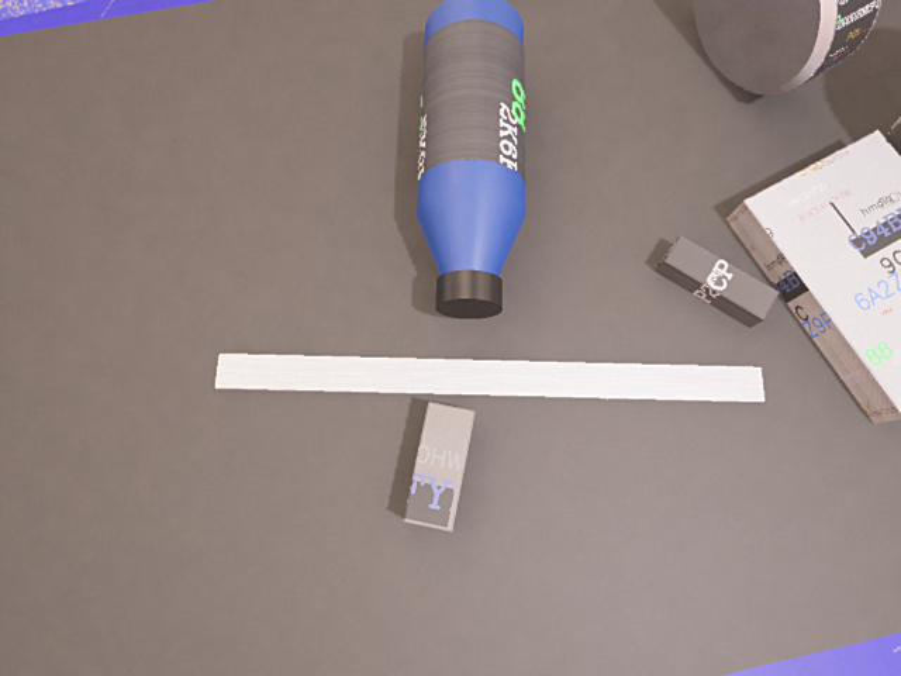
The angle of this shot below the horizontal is 75°.
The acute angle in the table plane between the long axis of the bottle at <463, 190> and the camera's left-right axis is 88°.
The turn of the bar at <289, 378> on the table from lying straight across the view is 1°.
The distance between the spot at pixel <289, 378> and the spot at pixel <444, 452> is 8.3 centimetres.
